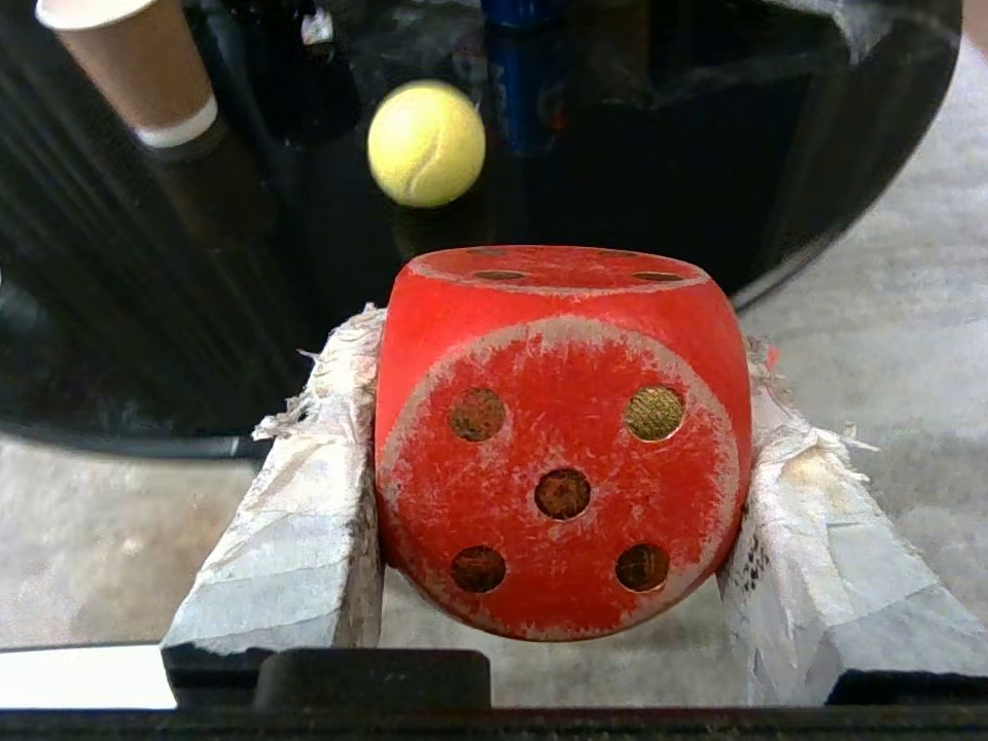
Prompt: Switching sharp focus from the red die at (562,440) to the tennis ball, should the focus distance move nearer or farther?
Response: Farther

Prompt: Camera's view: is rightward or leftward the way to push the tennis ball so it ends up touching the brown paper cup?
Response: Leftward

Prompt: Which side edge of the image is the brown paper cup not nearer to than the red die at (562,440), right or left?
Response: Right

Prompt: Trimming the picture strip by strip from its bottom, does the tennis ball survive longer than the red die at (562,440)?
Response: Yes

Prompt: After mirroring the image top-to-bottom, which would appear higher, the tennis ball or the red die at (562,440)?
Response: The red die

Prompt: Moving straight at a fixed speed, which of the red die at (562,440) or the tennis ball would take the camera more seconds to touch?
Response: The tennis ball

